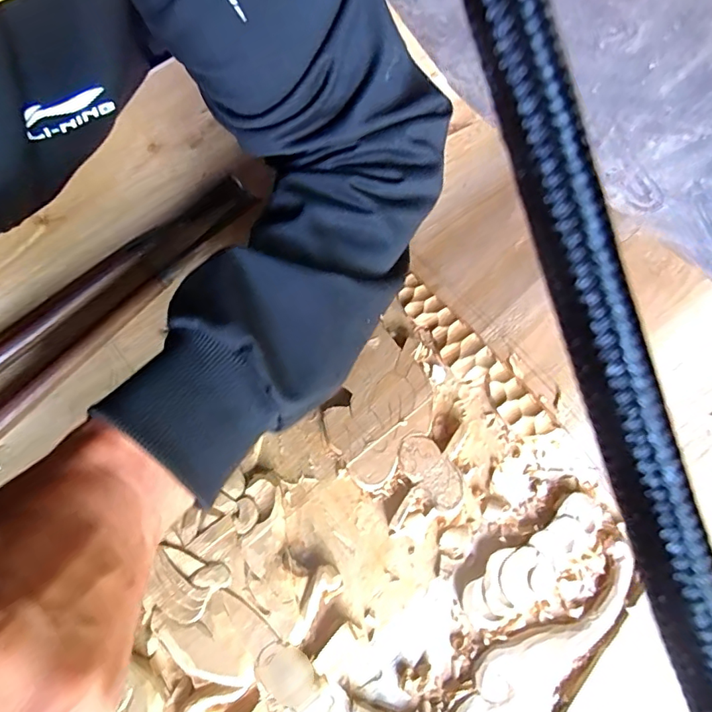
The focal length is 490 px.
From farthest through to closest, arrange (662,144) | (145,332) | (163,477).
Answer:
(662,144), (145,332), (163,477)

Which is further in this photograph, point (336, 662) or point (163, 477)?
point (336, 662)

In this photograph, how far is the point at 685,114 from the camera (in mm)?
1153

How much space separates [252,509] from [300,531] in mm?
32

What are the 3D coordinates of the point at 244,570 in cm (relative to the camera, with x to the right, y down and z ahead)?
(-6.4, 12.3, 27.6)

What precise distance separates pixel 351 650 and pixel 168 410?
163 mm

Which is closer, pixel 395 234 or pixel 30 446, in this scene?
pixel 395 234

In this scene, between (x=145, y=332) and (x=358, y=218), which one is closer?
(x=358, y=218)

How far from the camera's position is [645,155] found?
111.4cm

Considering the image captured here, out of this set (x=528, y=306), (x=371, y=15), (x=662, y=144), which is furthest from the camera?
(x=662, y=144)

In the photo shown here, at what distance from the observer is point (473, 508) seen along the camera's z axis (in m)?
0.287

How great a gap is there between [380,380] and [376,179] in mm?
124

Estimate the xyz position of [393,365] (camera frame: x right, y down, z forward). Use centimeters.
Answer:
(2.5, 0.6, 32.8)

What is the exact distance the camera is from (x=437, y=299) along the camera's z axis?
13.86 inches

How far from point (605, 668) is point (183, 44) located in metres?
0.386

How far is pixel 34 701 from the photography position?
135 mm

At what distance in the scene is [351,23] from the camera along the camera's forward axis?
23.8 centimetres

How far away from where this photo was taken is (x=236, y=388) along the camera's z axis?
0.225 meters

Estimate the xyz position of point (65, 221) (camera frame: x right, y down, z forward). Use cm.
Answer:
(-22.6, -10.4, 37.9)

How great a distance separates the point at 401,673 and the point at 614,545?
13.5 cm

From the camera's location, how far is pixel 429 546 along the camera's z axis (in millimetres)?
280

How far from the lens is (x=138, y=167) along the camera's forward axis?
0.397 meters

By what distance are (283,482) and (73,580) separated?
0.152 metres
